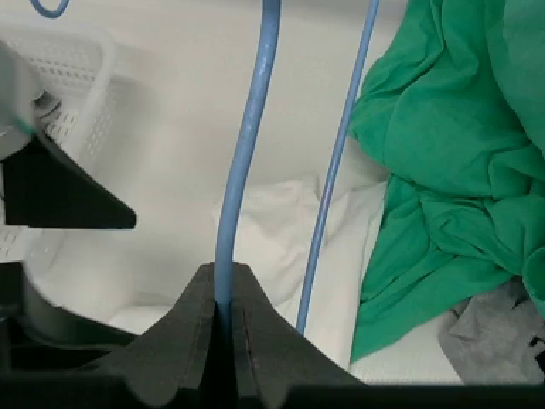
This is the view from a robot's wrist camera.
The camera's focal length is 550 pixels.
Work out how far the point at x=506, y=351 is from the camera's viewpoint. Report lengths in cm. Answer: Estimated at 44.6 cm.
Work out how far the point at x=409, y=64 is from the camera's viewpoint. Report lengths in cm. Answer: Estimated at 52.5 cm.
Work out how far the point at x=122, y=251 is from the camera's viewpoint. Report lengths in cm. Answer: Estimated at 52.3 cm.
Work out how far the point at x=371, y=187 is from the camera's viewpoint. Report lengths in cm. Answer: Estimated at 49.5 cm.
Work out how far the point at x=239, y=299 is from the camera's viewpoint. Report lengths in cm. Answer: Estimated at 11.3 cm.
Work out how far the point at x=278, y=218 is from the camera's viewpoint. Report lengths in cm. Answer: Estimated at 50.9 cm.
